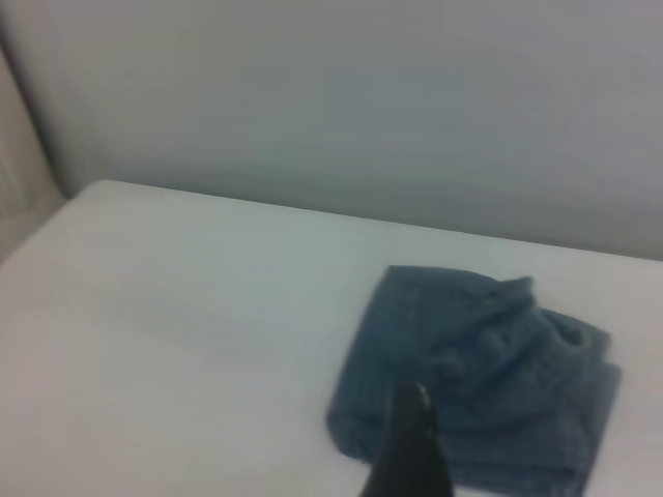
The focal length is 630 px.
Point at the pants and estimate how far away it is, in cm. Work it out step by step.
Location: (477, 373)
Endpoints: (350, 346), (608, 410)
Size in the image = √((608 − 350)² + (410 − 346)²) = 266 px
Physical size ≈ 28.0 cm
Distance from the camera = focal length × physical size / size in the image = 630 × 28.0 / 266 = 66.3 cm
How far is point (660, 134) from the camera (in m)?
0.757
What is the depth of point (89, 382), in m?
0.766
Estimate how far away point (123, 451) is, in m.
0.687
